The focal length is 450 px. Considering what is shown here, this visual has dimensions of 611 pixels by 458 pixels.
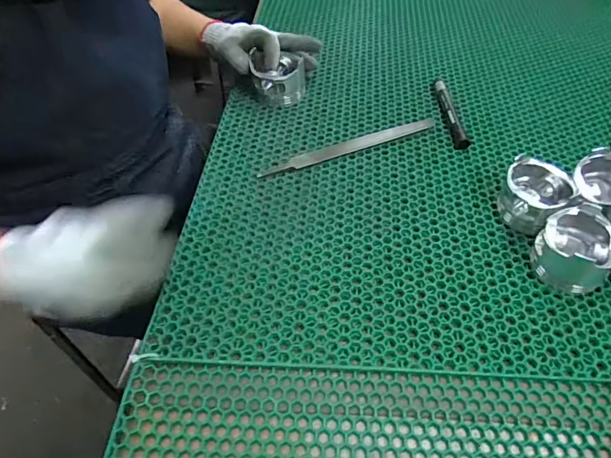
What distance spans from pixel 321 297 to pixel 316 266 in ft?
0.124

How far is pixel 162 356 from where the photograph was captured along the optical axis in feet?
1.315

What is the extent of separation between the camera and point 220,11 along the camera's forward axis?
3.984 feet

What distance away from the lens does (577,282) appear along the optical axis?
43.4cm

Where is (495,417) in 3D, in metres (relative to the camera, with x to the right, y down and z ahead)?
(0.156, 0.155, 0.360)

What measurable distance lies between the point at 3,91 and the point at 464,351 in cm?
50.0

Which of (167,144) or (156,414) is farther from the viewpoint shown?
(167,144)

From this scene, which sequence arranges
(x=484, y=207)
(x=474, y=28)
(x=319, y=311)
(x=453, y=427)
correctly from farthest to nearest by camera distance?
(x=474, y=28), (x=484, y=207), (x=319, y=311), (x=453, y=427)

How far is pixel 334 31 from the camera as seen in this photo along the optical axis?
2.527ft

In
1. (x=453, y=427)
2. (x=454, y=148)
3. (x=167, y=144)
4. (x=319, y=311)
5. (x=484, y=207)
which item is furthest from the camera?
(x=167, y=144)

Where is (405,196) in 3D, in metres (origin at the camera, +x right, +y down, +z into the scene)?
(0.116, -0.037, 0.512)

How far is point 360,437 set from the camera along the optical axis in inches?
14.04

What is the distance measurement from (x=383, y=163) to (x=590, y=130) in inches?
11.57

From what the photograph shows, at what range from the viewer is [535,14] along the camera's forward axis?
78.0cm

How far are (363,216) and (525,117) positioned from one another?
0.302 meters

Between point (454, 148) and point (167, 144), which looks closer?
point (454, 148)

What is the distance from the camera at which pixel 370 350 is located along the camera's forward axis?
0.397m

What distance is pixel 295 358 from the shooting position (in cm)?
39.7

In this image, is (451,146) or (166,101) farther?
(166,101)

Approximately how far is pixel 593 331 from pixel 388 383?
0.201m

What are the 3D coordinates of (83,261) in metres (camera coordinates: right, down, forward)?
(-0.191, 0.028, 0.409)

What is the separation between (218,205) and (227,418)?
0.232 m

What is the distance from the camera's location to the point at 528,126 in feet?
1.948
